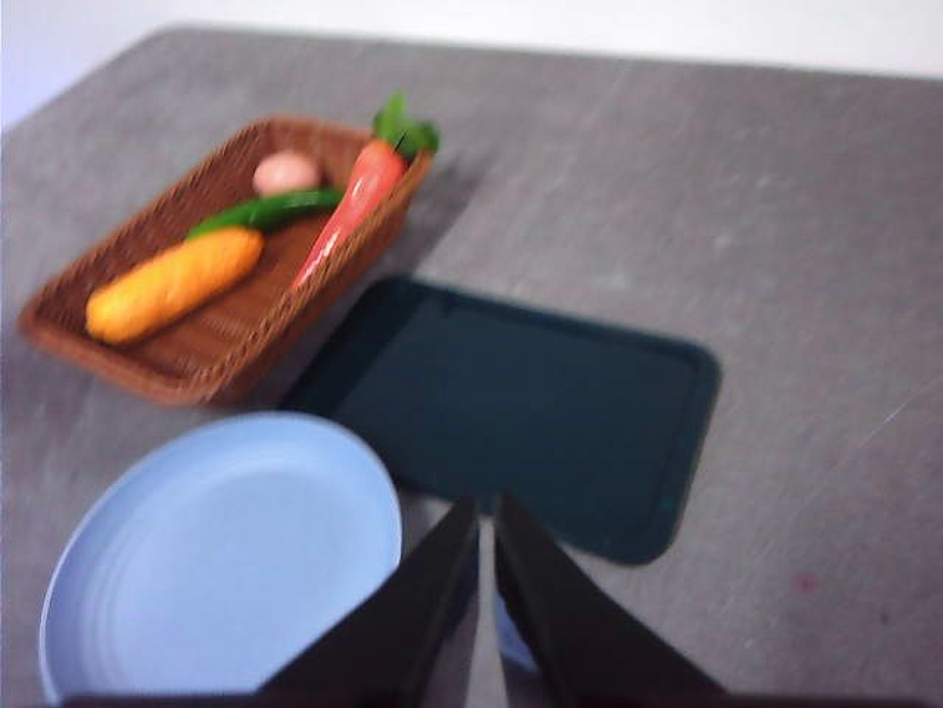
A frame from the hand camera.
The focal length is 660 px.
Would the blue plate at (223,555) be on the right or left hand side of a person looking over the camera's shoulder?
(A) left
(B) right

A

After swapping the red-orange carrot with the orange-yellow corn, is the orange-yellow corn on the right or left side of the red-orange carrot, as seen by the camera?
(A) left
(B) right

B

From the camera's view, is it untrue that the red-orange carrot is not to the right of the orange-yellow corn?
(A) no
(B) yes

B

